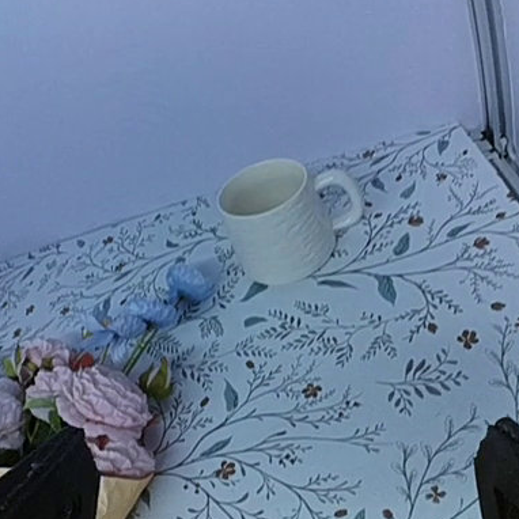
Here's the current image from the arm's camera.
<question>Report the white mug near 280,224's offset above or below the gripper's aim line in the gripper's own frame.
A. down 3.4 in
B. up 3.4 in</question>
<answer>A.</answer>
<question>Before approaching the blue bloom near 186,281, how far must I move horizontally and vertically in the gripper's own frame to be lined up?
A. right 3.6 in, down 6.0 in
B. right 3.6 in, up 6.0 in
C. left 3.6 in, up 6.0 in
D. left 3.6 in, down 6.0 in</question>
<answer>D.</answer>
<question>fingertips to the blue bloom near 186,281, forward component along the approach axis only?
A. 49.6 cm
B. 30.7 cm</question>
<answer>B.</answer>
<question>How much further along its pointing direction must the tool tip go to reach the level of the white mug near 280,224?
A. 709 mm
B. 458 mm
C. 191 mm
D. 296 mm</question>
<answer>D.</answer>
